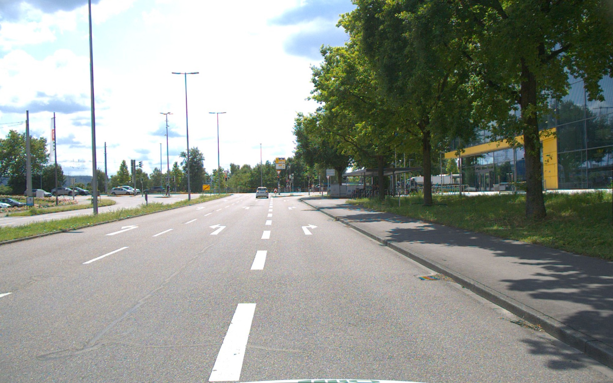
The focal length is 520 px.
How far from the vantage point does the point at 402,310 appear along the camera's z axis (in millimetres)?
6597

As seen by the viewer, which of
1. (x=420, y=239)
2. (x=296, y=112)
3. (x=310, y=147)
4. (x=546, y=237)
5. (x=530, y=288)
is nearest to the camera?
(x=530, y=288)

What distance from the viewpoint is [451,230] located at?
53.1 feet

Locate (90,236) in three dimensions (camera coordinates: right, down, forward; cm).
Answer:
(-730, 151, 1705)

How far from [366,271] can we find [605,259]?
4336 mm

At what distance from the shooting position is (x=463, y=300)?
23.6 ft

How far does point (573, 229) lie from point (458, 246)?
12.9 feet

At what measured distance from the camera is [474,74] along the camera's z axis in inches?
783

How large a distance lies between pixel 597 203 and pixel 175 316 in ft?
56.6

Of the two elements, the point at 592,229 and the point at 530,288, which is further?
the point at 592,229

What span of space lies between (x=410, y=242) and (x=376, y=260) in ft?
8.70

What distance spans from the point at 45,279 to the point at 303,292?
15.4 feet

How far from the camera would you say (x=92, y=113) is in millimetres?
24043

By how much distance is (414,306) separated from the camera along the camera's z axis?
22.7 feet

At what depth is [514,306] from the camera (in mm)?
6601

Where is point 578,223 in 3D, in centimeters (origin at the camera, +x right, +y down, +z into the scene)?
(767, 98, 1485)

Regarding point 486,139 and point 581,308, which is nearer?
point 581,308

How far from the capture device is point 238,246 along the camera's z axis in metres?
14.1

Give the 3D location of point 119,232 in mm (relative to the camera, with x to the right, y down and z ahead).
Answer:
(-6890, 1495, 18470)

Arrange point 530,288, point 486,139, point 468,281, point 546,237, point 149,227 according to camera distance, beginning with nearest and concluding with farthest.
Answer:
point 530,288, point 468,281, point 546,237, point 486,139, point 149,227

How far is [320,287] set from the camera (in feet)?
26.9

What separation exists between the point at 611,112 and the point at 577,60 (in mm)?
22315

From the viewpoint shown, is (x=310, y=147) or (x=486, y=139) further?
(x=310, y=147)
